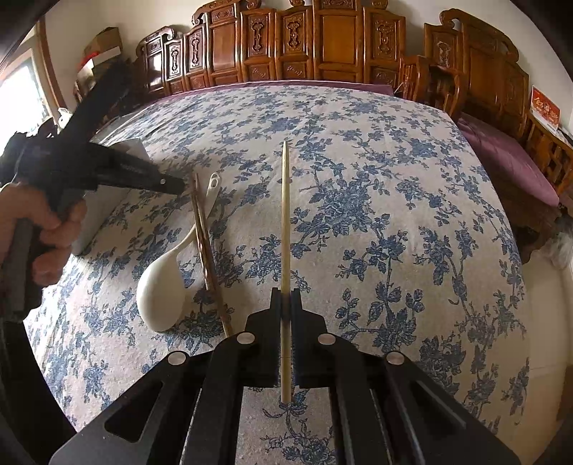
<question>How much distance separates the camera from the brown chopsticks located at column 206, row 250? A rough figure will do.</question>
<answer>183 mm.</answer>
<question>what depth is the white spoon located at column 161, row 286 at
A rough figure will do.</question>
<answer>141 mm.</answer>
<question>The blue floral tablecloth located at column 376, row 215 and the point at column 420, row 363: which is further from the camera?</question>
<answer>The blue floral tablecloth located at column 376, row 215.</answer>
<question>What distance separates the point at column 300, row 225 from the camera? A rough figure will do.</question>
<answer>199 mm.</answer>
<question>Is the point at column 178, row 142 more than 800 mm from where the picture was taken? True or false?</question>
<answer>False.</answer>
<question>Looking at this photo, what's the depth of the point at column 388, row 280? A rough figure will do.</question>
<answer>158 mm.</answer>
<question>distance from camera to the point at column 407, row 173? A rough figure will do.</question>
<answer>234 mm.</answer>
